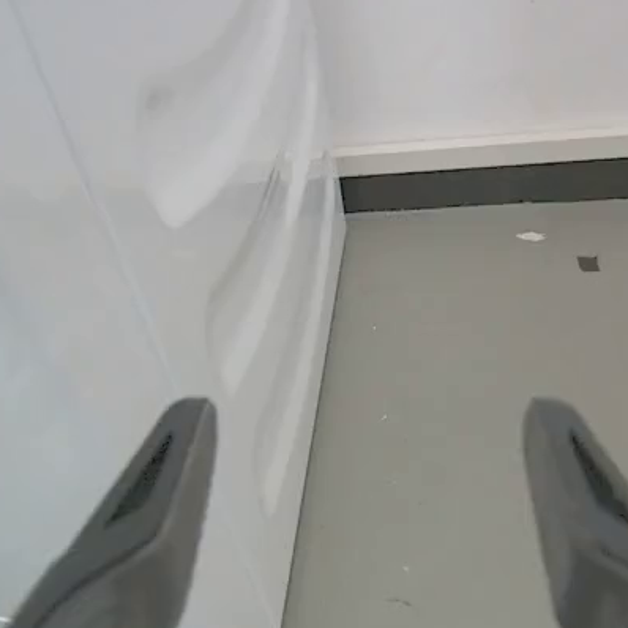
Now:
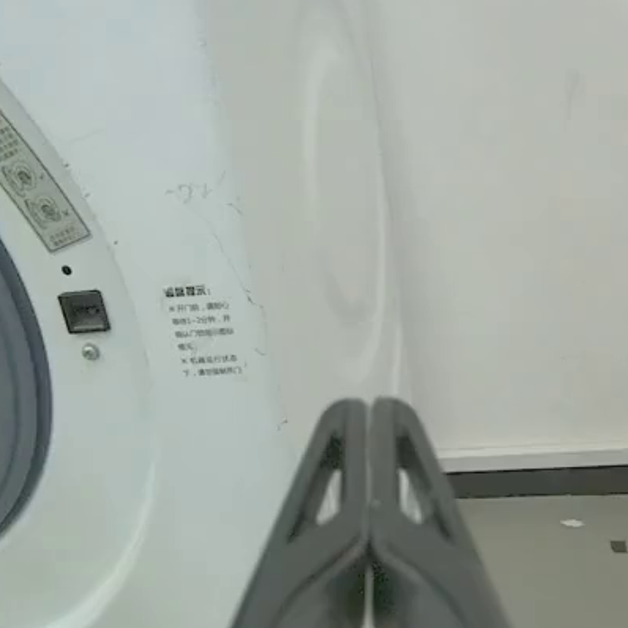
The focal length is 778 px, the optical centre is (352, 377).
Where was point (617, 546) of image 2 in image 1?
[587, 264]
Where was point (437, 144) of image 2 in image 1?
out of view
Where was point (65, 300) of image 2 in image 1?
out of view
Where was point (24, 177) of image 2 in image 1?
out of view
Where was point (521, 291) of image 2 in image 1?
out of view
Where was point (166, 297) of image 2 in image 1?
out of view
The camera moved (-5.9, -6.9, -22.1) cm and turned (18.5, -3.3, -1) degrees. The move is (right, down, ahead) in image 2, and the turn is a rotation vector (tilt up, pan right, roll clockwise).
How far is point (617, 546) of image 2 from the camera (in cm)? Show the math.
In image 1: (587, 264)
Lens distortion: small
With the camera's turn undone = (587, 264) rotated by (-18.5, 3.3, 1) degrees = (639, 522)
Shift in y = 522 - 546 = -24 px
Pixels from centre = 522 - 377 = 145 px
Depth = (focal length * move down - pixels from centre * move ahead) / shift = (778 * (-6.9) - 145 * (-22.1)) / (-24) = (-5368.2 - (-3204.5)) / (-24) = -2163.7 / (-24) = 90.2 cm
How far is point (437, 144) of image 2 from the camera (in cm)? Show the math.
In image 1: out of view, so can't triangulate
Depth by eye ~ 82.1 cm
